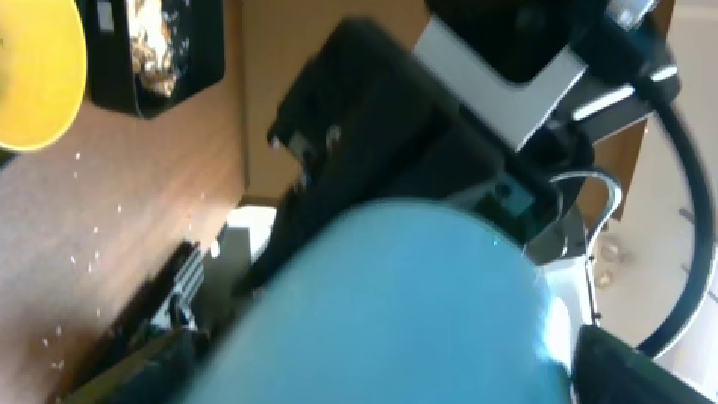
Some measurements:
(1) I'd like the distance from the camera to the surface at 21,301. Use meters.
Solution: 0.384 meters
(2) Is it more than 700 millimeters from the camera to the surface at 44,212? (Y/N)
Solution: N
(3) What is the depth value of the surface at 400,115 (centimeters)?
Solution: 14.2 centimeters
